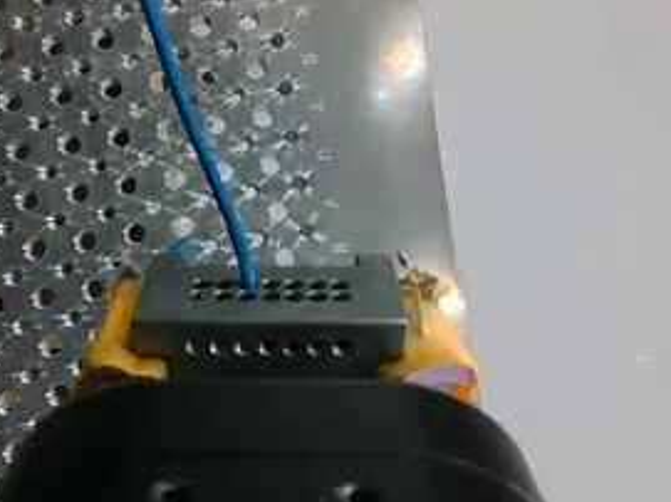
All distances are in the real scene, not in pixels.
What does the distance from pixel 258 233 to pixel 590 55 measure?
0.16 metres

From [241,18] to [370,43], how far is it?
5.5cm

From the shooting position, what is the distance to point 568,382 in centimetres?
33.4

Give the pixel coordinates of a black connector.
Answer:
[266, 315]

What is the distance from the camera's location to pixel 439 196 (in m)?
0.32

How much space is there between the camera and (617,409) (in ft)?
1.11

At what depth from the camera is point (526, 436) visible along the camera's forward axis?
332 mm

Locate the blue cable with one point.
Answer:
(189, 127)

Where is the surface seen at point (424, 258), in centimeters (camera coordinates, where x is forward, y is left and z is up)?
(31.7, -3.7, -0.3)

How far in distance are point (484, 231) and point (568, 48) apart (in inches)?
3.43

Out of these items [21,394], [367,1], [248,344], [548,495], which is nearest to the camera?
[248,344]

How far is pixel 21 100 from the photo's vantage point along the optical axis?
29.1 centimetres

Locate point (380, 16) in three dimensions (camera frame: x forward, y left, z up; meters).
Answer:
(0.314, -0.018, 0.098)

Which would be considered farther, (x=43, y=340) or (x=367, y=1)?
(x=367, y=1)

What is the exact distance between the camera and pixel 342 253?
31.2 centimetres

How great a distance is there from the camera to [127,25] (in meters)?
0.30

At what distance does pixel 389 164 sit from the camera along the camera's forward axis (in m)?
0.32

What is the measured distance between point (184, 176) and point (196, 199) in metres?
0.01

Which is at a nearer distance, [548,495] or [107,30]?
[107,30]
